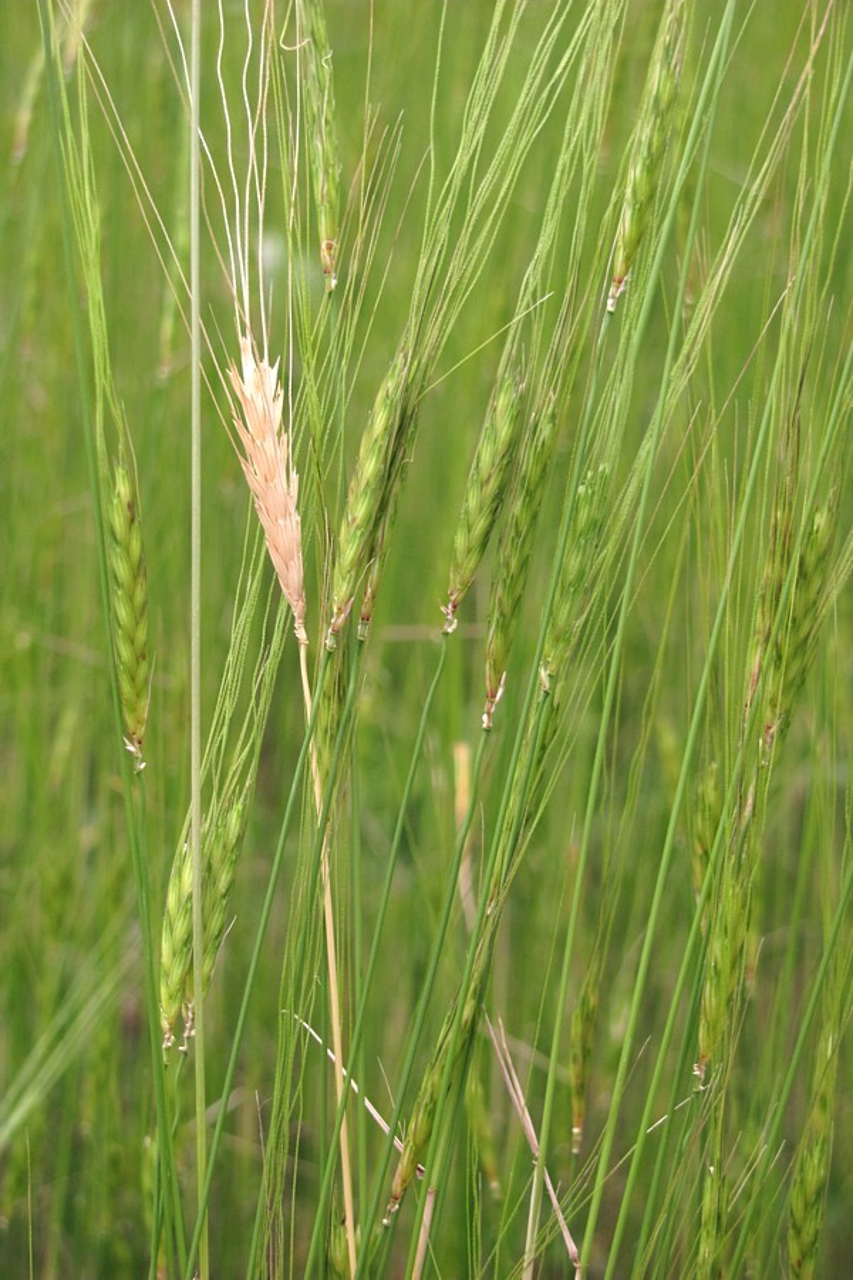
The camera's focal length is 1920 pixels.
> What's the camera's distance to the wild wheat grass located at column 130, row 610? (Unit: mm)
346 mm or so.
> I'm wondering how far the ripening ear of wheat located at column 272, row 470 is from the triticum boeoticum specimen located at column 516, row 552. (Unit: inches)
1.9 in or so.
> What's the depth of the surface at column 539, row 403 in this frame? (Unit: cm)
That's 35.0 cm.
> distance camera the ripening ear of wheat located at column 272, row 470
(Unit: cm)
35.2 cm.
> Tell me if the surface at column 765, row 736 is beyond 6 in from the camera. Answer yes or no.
Yes
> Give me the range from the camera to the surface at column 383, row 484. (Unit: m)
0.346 m, roughly.
